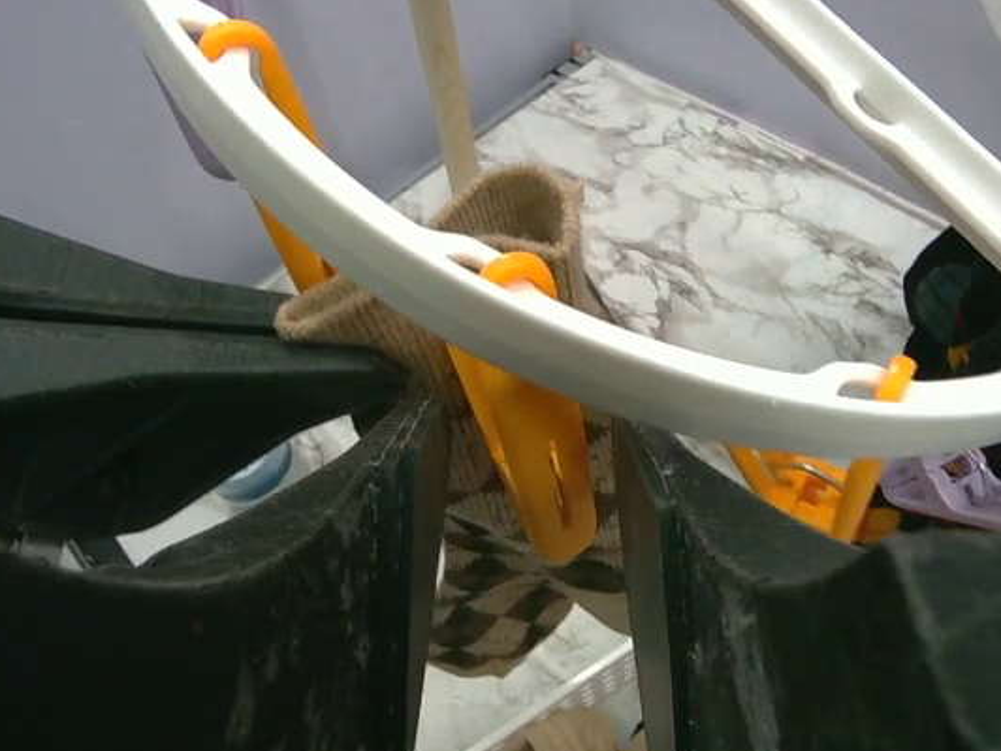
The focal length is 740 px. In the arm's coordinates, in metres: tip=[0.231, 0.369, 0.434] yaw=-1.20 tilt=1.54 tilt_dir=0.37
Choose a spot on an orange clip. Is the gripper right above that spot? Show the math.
Orange clip: at (531, 424)
Where the gripper would land: (526, 414)
Gap right in the image ≈ 0.003 m
Gap up in the image ≈ -0.014 m
Image right, in the arm's axes = (cos(yaw), sin(yaw)) = (cos(-1.20), sin(-1.20)) = (0.362, -0.932)
Image up, in the arm's axes = (-sin(yaw), cos(yaw)) = (0.932, 0.362)
Move = gap right × image right + gap up × image up = 0.003 × (0.362, -0.932) + (-0.014) × (0.932, 0.362) = (-0.012, -0.008) m
New position = tip + move = (0.231, 0.369) + (-0.012, -0.008) = (0.219, 0.361) m
Length of the move = √((-0.012)² + (-0.008)²) = 0.014 m
Lined up (within 0.02 m)? 0.014 < 0.02, so yes
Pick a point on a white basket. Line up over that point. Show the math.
White basket: at (606, 687)
Where the gripper would land: (526, 414)
Gap right in the image ≈ 0.011 m
Gap up in the image ≈ 0.027 m, ignoring height (the point only appears below the landing spot because of the viewpoint)
Image right, in the arm's axes = (cos(yaw), sin(yaw)) = (cos(-1.20), sin(-1.20)) = (0.362, -0.932)
Image up, in the arm's axes = (-sin(yaw), cos(yaw)) = (0.932, 0.362)
Move = gap right × image right + gap up × image up = 0.011 × (0.362, -0.932) + 0.027 × (0.932, 0.362) = (0.029, 0.000) m
New position = tip + move = (0.231, 0.369) + (0.029, 0.000) = (0.260, 0.369) m
Length of the move = √(0.029² + 0.000²) = 0.029 m
Lined up before the move (within 0.02 m)? 0.029 ≥ 0.02, so no
